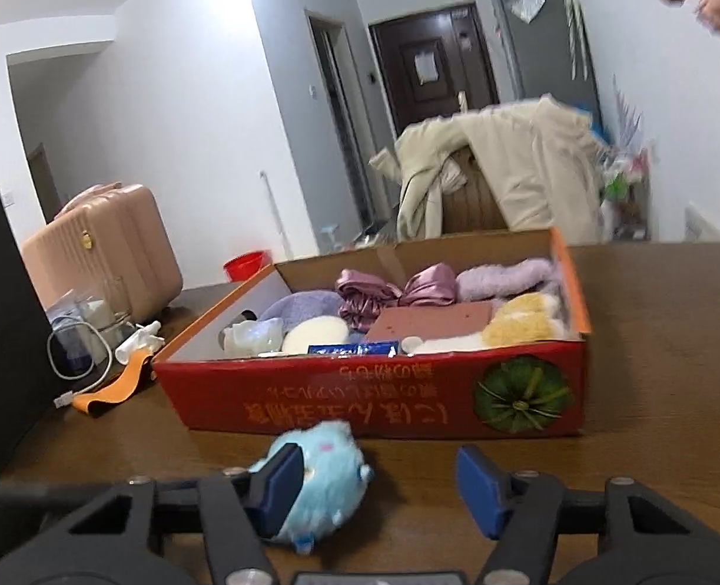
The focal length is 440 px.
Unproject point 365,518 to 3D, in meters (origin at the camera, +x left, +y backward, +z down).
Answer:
(-0.002, -0.221, 0.125)

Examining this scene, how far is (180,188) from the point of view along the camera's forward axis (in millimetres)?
3135

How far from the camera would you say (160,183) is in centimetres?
318.0

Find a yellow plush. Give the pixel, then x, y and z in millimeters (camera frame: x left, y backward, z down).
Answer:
[520, 329], at (-101, -262, 21)

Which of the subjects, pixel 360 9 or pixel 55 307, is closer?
pixel 55 307

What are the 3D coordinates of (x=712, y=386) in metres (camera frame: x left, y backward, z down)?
(-0.246, -0.227, 0.057)

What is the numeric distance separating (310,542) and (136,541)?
0.567 feet

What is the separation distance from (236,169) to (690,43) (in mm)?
2759

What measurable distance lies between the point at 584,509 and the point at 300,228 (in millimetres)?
2966

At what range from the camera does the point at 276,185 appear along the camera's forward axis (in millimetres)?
2882

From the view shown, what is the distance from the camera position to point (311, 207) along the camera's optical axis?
2.931 m

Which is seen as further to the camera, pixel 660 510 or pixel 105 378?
pixel 105 378

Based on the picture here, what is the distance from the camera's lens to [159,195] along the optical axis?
10.616ft

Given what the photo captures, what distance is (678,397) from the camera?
0.757 ft

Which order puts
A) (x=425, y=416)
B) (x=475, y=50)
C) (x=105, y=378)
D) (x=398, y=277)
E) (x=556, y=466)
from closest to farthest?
(x=556, y=466), (x=425, y=416), (x=398, y=277), (x=105, y=378), (x=475, y=50)

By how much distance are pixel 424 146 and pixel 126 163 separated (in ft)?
10.259

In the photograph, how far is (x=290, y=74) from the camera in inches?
109.42

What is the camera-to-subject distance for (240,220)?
3.089 metres
